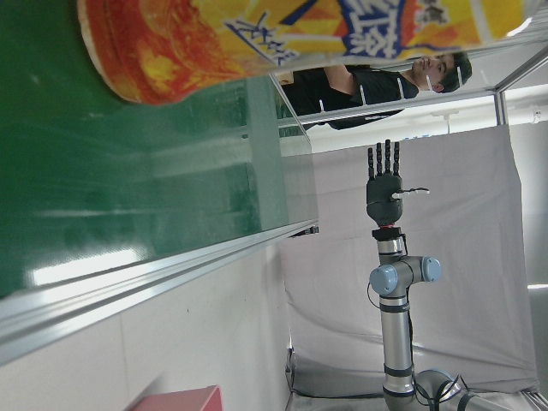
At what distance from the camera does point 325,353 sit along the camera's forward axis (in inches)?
67.20

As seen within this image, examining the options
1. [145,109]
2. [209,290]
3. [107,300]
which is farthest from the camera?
[209,290]

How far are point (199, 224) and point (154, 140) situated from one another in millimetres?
78

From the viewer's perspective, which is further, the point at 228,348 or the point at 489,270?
the point at 489,270

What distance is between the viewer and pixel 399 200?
4.184 feet

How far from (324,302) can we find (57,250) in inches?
64.59

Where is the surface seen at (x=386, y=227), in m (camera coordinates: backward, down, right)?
(-1.266, 0.070, 0.356)

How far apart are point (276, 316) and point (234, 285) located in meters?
0.543

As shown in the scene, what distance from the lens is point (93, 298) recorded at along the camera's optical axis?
0.511 feet

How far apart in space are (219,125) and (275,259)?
4.173 ft

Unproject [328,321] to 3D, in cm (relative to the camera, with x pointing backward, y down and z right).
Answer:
(-170.3, 50.0, 22.8)

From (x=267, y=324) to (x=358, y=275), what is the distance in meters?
0.515

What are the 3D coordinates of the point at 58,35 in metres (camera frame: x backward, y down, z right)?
(-0.156, -0.068, -0.086)

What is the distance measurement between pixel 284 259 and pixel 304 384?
54.0 centimetres

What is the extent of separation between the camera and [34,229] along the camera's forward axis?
132 millimetres

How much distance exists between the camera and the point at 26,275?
12.8 centimetres

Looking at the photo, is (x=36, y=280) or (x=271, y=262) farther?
(x=271, y=262)

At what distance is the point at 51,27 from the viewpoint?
0.153 meters

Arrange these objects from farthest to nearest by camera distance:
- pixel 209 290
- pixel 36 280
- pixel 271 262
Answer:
pixel 271 262
pixel 209 290
pixel 36 280

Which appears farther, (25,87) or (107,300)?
(107,300)

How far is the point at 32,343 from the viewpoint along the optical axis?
12.7 cm

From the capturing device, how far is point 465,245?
155.9 centimetres

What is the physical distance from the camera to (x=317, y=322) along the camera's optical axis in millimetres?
1712
